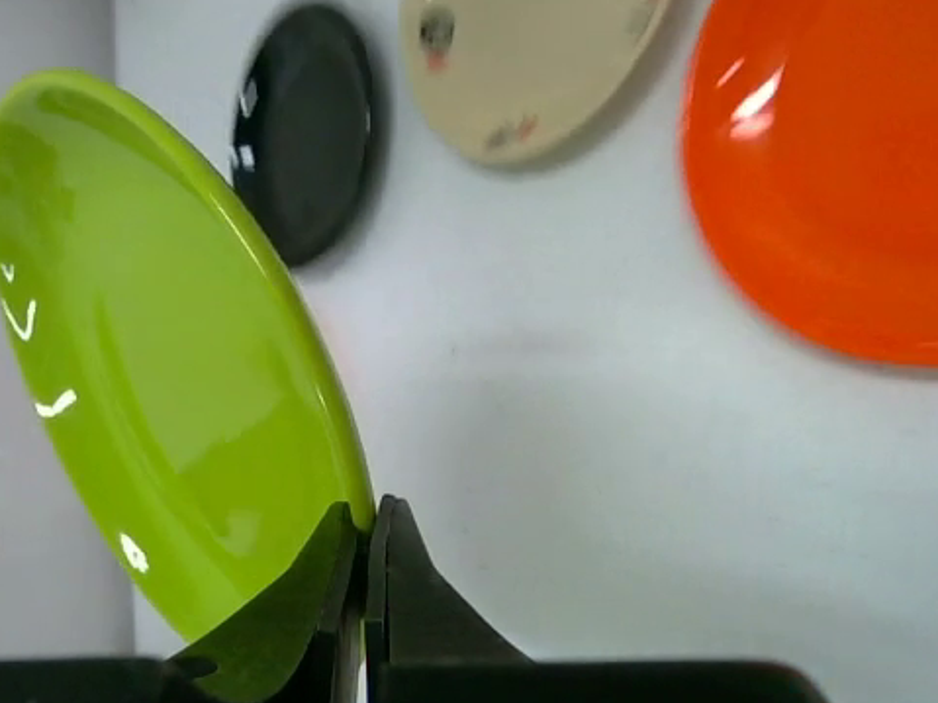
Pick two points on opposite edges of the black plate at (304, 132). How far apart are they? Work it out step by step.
Actual span ≈ 13.8 cm
Opposite edges: (293, 265), (317, 4)
Span in pixels = √((317 − 293)² + (265 − 4)²) = 262 px
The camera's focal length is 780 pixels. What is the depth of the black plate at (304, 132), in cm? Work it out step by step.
Depth = focal length × actual span / span in pixels = 780 × 13.8 / 262 = 41.1 cm
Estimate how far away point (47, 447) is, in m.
0.717
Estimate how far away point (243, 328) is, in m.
0.170
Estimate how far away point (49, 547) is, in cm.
72.1
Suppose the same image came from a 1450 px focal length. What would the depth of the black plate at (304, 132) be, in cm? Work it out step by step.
Depth = focal length × actual span / span in pixels = 1450 × 13.8 / 262 = 76.4 cm
